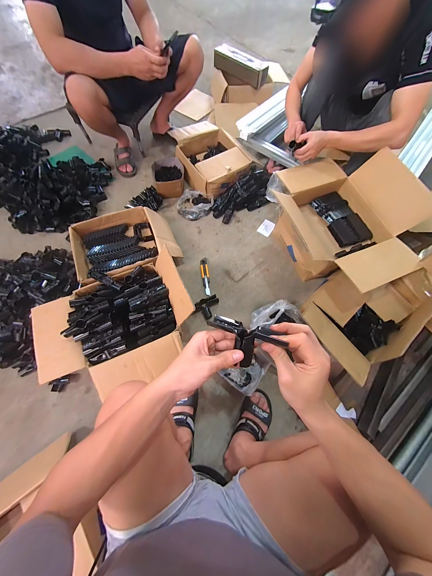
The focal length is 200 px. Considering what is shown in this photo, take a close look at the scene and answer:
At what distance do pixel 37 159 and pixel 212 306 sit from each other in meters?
1.324

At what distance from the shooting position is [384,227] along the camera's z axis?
753 millimetres

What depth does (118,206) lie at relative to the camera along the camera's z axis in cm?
107.9

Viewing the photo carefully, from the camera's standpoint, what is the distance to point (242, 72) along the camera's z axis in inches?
50.29

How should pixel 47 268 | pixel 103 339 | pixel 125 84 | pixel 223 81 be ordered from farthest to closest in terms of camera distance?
pixel 223 81
pixel 125 84
pixel 47 268
pixel 103 339

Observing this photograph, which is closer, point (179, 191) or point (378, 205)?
point (378, 205)

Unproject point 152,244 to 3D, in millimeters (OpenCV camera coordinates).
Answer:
(-302, -209, 954)

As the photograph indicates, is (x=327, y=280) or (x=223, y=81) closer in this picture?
(x=327, y=280)

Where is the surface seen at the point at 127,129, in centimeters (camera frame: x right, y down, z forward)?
(-50.6, -90.6, 114.1)

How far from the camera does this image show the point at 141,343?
67.7cm

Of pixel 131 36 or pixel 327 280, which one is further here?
pixel 131 36

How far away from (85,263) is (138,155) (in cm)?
77.6

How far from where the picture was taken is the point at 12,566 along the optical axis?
0.209 m

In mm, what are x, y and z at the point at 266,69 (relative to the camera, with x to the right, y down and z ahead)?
(307, -1332, 1217)

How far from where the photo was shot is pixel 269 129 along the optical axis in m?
1.133

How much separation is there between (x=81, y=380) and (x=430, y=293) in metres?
1.269

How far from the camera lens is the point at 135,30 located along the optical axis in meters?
0.973

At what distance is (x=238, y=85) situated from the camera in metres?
1.296

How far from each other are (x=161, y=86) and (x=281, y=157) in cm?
70.2

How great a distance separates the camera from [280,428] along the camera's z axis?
0.703m

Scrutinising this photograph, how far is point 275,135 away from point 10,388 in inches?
66.29

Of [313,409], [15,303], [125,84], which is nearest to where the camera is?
[313,409]

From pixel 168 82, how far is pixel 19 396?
1.512m
